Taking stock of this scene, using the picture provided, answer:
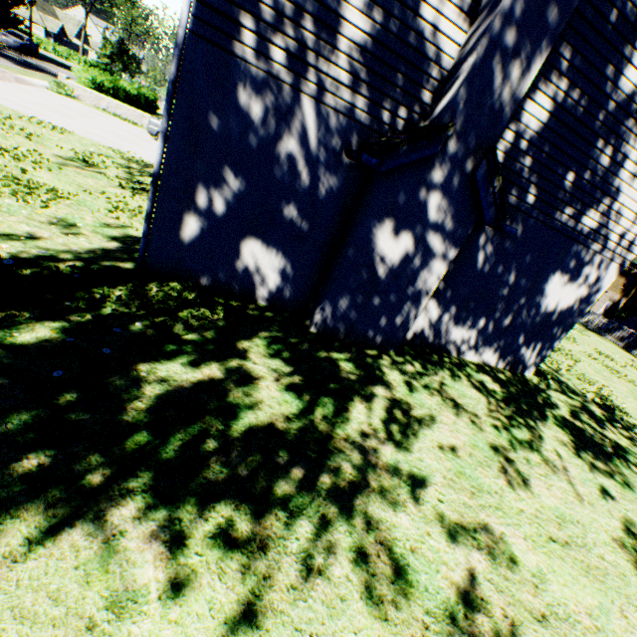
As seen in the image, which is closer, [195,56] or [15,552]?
[15,552]

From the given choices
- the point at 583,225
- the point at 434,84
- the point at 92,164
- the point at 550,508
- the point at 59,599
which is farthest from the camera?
the point at 92,164

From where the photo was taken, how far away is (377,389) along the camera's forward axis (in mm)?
5340

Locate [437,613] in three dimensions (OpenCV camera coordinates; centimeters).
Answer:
(101, 251, 271)

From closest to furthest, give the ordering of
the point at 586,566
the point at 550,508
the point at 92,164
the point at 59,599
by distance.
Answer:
1. the point at 59,599
2. the point at 586,566
3. the point at 550,508
4. the point at 92,164

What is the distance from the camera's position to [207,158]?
16.0 feet

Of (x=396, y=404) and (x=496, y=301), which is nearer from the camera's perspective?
(x=396, y=404)

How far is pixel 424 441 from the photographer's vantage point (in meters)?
4.65

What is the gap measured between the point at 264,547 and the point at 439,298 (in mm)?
5997

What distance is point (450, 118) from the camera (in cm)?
473

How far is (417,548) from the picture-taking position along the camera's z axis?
3145 mm

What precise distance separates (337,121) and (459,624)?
618 centimetres

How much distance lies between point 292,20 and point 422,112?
2321mm

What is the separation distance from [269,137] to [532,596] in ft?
21.4

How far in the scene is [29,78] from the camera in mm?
19359

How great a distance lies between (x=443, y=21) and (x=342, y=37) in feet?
4.96

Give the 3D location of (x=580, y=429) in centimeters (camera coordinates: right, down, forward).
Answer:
(606, 256, 736)

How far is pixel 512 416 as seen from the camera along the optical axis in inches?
256

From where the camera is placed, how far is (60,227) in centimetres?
571

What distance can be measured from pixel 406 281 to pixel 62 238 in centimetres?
610

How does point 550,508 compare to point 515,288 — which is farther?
point 515,288

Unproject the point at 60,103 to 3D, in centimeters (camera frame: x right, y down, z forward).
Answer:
(-1356, -1131, 1672)

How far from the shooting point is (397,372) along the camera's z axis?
6137mm
